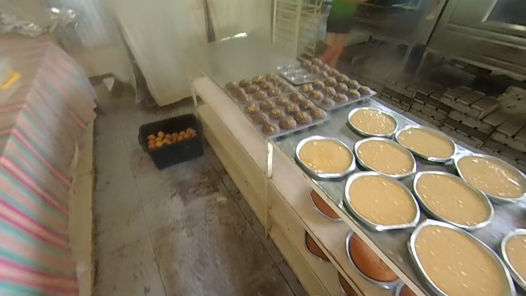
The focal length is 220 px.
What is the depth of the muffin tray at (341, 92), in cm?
114.6
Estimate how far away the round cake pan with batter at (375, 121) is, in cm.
98.0
